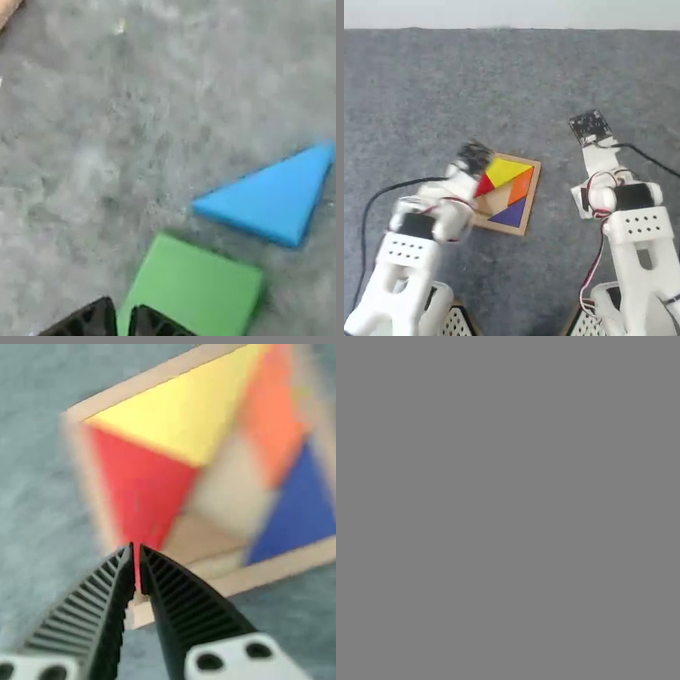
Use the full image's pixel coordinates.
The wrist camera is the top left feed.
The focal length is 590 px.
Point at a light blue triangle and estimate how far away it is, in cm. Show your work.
Pixel: (268, 194)
Edge pixels: (260, 171), (293, 247)
Size in the image = sqrt((293 - 260)^2 + (247 - 171)^2) = 83 px
Real size ≈ 2.5 cm
Distance = focal length * real size / size in the image = 590 * 2.5 / 83 = 17.8 cm
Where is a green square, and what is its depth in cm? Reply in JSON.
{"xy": [196, 291], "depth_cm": 18.1}
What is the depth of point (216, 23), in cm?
18.4
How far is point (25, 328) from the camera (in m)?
0.184
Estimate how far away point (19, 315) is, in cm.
18.4
